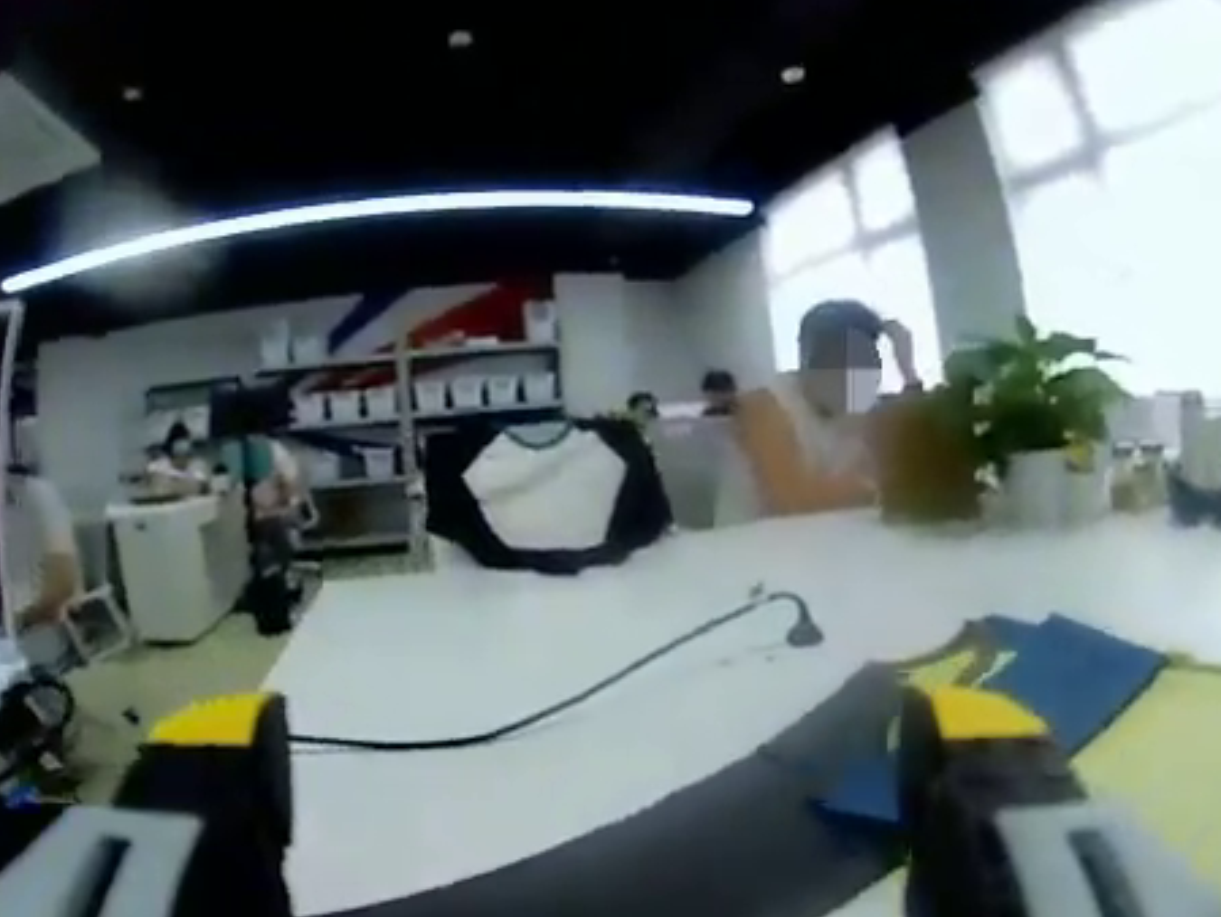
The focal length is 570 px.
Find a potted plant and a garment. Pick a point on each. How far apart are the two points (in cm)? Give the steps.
Potted plant: at (1032, 394), depth: about 75.4 cm
Garment: at (544, 497), depth: about 109.8 cm
Offset in the image plane: about 86.3 cm
Depth offset = 109.8 - 75.4 = 34.4 cm
Distance = sqrt(offset in the image plane^2 + depth offset^2) = sqrt(86.3^2 + 34.4^2) = 92.9 cm
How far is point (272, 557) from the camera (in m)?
3.506
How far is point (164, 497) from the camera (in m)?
3.127
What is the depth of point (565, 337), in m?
5.237
